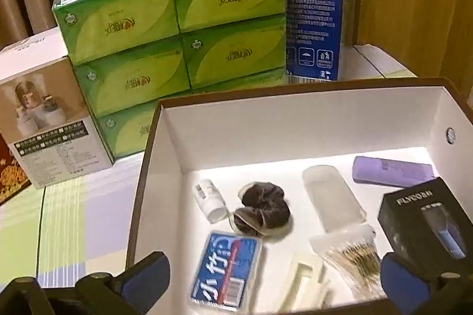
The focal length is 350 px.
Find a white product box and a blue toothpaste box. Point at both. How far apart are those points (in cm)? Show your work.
White product box: at (29, 88), depth ≈ 32.0 cm
Blue toothpaste box: at (224, 280), depth ≈ 30.6 cm
Gap in the image plane ≈ 30.6 cm
Depth gap = 32.0 − 30.6 = 1.4 cm
Total distance = √(gap in the image plane² + depth gap²) = √(30.6² + 1.4²) = 30.6 cm
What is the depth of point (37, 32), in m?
0.97
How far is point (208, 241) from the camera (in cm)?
33.5
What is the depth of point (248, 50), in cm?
41.7
